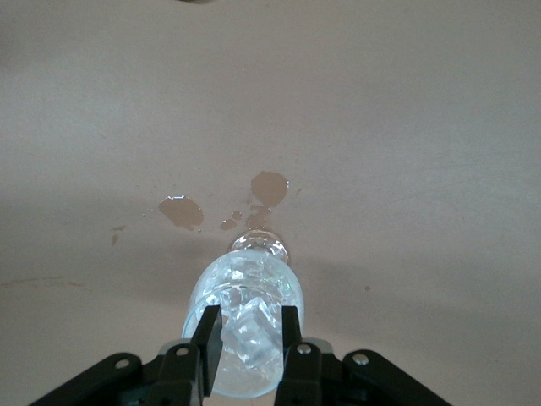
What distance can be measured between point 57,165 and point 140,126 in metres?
0.107

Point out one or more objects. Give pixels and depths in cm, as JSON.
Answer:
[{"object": "ice cube", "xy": [251, 331], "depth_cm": 19.6}]

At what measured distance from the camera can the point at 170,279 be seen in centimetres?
37.6

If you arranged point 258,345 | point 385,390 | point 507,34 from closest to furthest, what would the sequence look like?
point 385,390, point 258,345, point 507,34

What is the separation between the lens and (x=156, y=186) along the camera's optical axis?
0.371m

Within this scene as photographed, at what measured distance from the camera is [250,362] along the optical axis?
0.192 m

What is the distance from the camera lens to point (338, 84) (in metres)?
0.363

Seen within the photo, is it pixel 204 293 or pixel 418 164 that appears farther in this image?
pixel 418 164

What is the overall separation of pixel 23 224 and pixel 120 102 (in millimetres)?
182

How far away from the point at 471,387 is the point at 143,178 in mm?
449

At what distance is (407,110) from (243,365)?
312mm

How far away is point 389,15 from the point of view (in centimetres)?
35.9

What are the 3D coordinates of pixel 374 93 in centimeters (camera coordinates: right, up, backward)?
(11.3, 12.4, -36.3)

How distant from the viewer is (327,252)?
372 mm

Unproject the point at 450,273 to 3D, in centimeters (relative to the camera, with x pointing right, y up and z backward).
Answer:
(20.3, -7.9, -37.1)

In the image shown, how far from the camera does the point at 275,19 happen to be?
1.181 feet

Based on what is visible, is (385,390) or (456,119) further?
(456,119)

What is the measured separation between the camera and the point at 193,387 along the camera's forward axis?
0.093 meters
